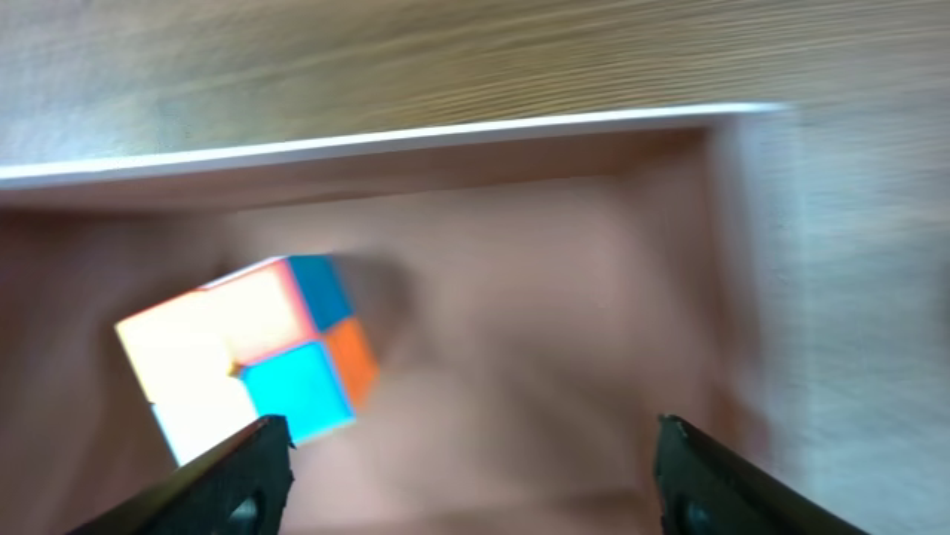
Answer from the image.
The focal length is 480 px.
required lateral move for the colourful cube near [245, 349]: left
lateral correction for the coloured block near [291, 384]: left 0.050 m
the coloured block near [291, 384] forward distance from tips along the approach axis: 0.034 m
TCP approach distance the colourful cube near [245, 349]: 0.036 m
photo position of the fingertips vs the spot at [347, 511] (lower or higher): higher
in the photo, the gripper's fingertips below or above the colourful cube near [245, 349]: below
